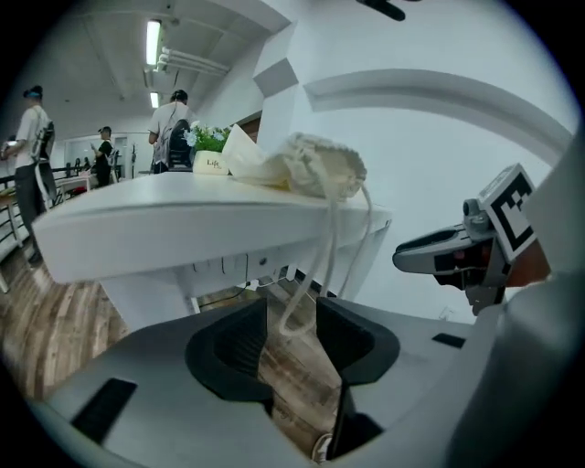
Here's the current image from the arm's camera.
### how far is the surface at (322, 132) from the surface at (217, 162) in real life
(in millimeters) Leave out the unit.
785

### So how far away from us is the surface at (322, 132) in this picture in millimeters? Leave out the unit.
832

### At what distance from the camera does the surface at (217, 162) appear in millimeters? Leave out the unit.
393

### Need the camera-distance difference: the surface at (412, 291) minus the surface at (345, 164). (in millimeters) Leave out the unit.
413

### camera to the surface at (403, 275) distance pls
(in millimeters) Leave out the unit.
616

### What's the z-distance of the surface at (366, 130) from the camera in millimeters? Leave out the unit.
639

